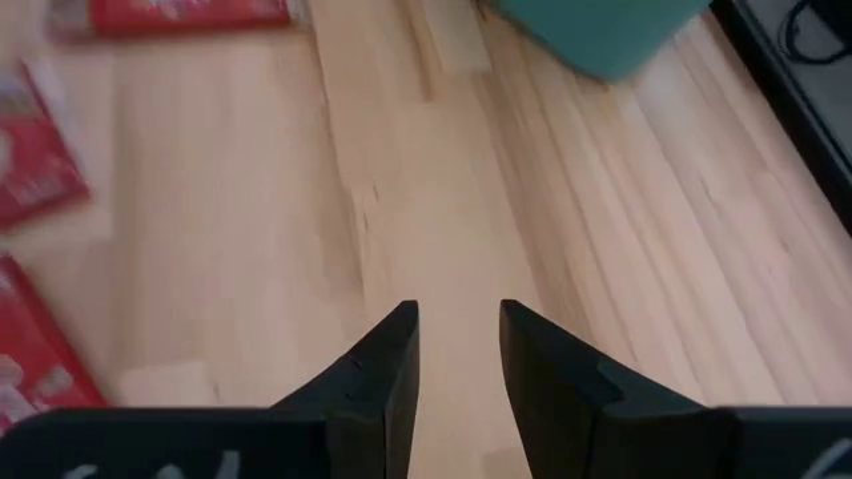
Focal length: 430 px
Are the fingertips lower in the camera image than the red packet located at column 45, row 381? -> No.
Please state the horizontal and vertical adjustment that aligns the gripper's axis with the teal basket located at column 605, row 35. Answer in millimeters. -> Move 127 mm to the right and 89 mm up.
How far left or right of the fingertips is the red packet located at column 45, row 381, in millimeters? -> Maybe 192 mm to the left.
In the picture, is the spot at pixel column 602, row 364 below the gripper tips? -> Yes.
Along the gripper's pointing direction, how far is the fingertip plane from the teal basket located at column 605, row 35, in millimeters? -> 261 mm or so.
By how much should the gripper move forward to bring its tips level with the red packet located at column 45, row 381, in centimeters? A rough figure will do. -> 7 cm from the fingertips.
